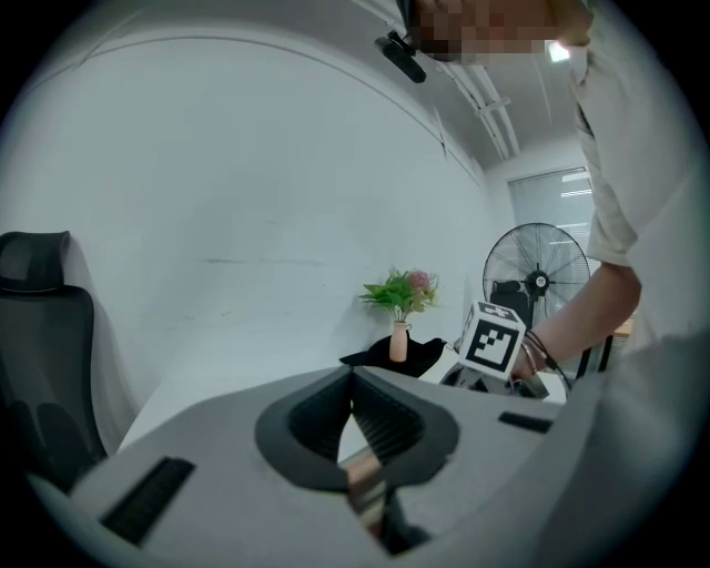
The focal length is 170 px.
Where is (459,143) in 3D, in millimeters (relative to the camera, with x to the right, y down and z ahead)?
(1190, -1605, 1395)

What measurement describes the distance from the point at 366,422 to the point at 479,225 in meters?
1.987

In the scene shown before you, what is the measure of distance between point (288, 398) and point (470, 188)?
2.068 metres

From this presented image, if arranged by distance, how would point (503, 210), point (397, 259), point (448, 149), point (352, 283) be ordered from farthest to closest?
1. point (503, 210)
2. point (448, 149)
3. point (397, 259)
4. point (352, 283)

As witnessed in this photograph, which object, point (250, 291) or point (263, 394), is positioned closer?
point (263, 394)

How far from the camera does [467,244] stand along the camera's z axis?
1.199 metres

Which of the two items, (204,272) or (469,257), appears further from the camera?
(469,257)

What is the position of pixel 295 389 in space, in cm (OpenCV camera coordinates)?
(-3.0, 5.3, 7.2)

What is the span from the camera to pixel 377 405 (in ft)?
0.250

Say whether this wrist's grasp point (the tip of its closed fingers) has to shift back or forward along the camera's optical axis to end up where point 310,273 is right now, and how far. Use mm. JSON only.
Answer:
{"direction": "forward", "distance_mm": 372}

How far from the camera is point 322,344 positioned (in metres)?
0.500

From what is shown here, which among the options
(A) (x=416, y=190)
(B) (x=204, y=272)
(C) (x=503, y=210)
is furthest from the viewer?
(C) (x=503, y=210)

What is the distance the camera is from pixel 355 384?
3.81 inches

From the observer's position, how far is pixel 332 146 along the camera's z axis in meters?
0.519

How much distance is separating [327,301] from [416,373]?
1.126 feet

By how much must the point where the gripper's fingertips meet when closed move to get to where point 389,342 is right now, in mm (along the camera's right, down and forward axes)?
(118, 163, 480)

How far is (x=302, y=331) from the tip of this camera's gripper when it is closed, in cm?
40.2

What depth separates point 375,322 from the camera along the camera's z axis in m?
0.625

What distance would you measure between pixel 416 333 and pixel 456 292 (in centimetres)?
51.3

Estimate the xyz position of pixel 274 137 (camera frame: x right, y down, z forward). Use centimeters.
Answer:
(-26.0, -47.0, 40.2)

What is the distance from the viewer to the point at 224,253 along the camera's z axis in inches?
13.90

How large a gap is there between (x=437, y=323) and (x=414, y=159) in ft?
3.177

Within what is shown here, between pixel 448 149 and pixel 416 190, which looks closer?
pixel 416 190

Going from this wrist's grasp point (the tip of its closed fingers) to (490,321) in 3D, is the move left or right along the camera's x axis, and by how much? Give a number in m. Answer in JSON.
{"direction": "right", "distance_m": 0.147}

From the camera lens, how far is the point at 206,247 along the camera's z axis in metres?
0.328

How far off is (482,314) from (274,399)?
0.213 metres

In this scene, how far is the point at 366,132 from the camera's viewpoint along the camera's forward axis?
24.22 inches
